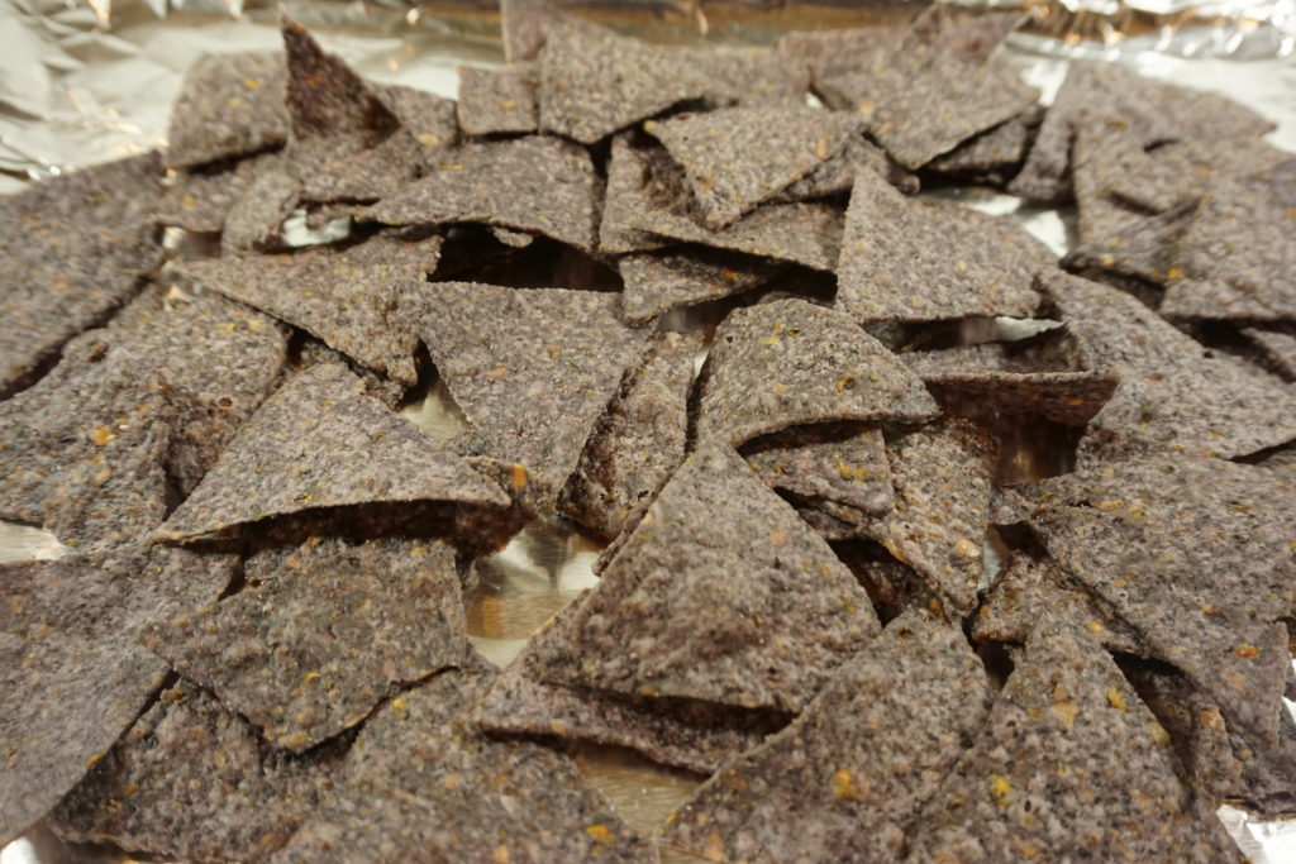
Give the depth of the speckled chip surface seen at [716, 598] relative to the camera. [cm] Format: JSON
Answer: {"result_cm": 16.9}
Tell me how wide the speckled chip surface seen at [716, 598] is. [cm] Format: JSON
Answer: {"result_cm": 5.1}
Estimate depth: the triangular tortilla chip seen at [323, 461]. [cm] Format: JSON
Answer: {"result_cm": 18.5}
Q: distance between the speckled chip surface seen at [716, 598] and the triangular tortilla chip seen at [323, 461] (cm)? Format: JSON
Answer: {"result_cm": 7.2}
